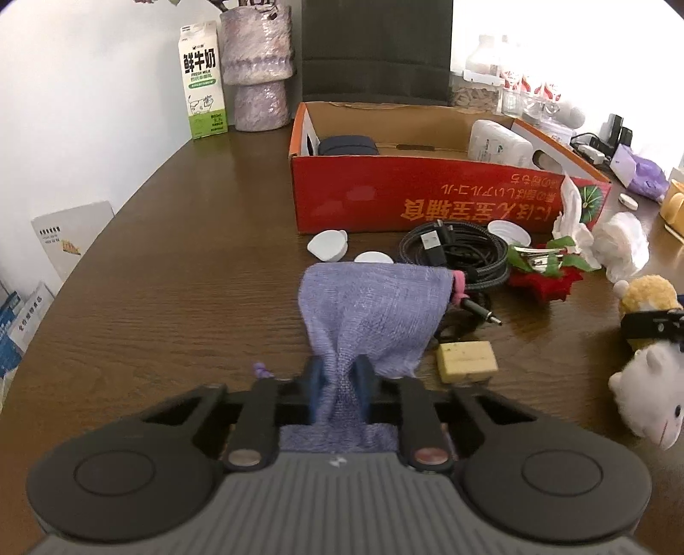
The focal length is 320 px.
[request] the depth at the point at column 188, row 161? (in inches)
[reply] 16.8 inches
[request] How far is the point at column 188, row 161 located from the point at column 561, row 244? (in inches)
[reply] 19.2 inches
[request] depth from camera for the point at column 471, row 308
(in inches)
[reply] 7.3 inches
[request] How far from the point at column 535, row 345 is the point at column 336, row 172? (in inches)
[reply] 7.4 inches
